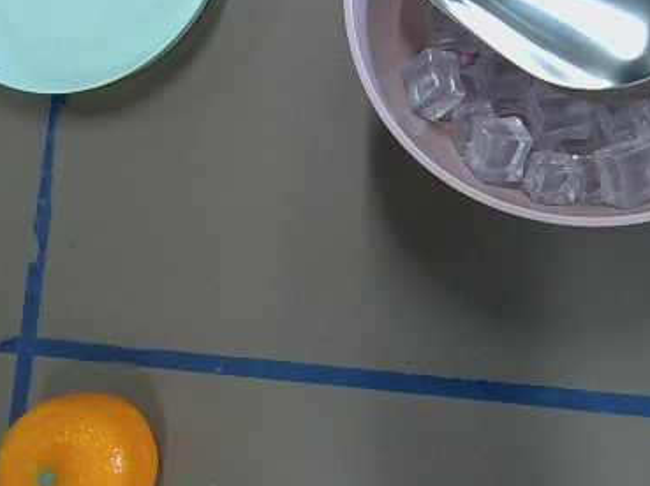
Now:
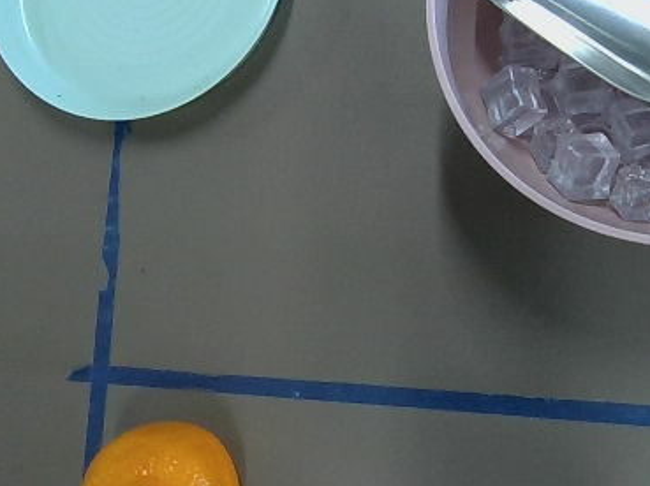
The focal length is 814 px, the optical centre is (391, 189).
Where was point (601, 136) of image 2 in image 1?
[516, 120]
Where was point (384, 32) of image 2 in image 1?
[319, 15]
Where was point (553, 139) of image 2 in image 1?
[470, 122]
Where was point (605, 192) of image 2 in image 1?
[519, 175]
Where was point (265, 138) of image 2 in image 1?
[198, 116]
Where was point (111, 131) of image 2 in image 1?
[47, 104]
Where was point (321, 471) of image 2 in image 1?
[240, 445]
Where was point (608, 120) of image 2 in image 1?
[526, 106]
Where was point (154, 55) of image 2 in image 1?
[91, 31]
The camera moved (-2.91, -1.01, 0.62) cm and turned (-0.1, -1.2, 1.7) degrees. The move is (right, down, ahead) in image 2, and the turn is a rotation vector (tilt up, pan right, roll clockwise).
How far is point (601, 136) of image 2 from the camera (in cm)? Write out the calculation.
Same point in image 1: (516, 120)
Lens distortion: small
Corrected for the turn = (516, 120) rotated by (0.1, 1.2, -1.7) degrees = (531, 114)
Disparity in x = 531 - 601 = -70 px
Pixels from centre = 531 - 391 = 140 px
Depth = (focal length × move right - pixels from centre × move ahead) / disparity = (814 × (-2.91) - 140 × 0.62) / (-70) = (-2368.74 - 86.8) / (-70) = -2455.54 / (-70) = 35.1 cm
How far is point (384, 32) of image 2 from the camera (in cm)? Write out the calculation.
Same point in image 1: (319, 15)
Lens distortion: small
Corrected for the turn = (319, 15) rotated by (0.1, 1.2, -1.7) degrees = (331, 16)
Disparity in x = 331 - 384 = -53 px
Pixels from centre = 331 - 391 = -60 px
Depth = (focal length × move right - pixels from centre × move ahead) / disparity = (814 × (-2.91) - (-60) × 0.62) / (-53) = (-2368.74 - (-37.2)) / (-53) = -2331.54 / (-53) = 44.0 cm
